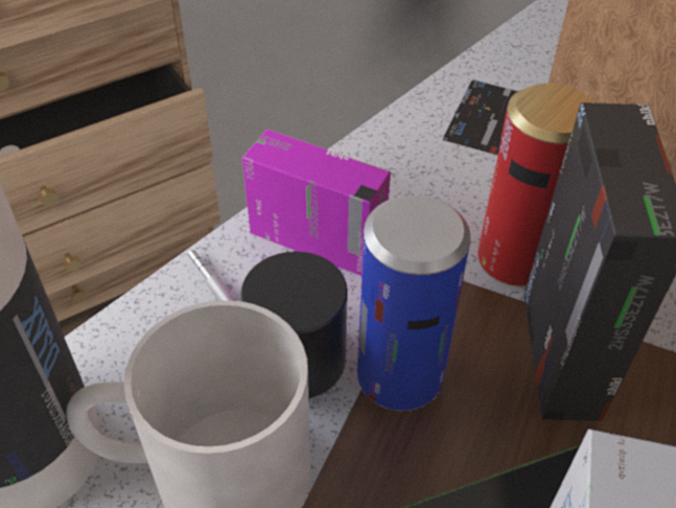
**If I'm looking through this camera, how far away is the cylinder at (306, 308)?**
44.9 cm

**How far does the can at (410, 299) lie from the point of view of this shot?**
40.2 cm

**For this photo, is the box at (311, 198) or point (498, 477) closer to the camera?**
point (498, 477)

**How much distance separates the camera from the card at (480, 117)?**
66.9 cm

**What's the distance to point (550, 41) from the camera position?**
74.4 cm

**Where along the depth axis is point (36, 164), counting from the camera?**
121.7 cm

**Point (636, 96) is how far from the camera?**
58.2 cm

